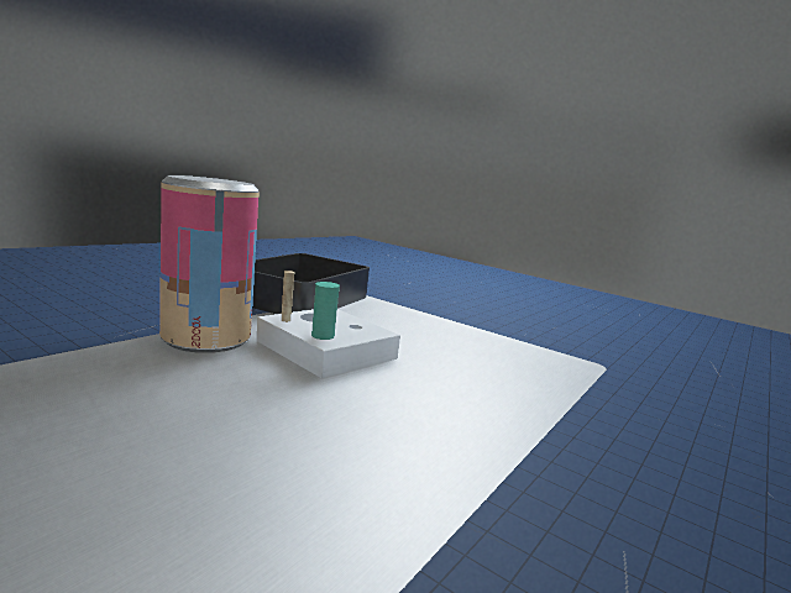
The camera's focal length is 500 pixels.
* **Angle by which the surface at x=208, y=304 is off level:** 90 degrees
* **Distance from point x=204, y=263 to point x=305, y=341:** 3 inches
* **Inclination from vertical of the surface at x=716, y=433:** 90 degrees
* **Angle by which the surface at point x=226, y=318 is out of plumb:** 0 degrees
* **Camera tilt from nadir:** 76 degrees
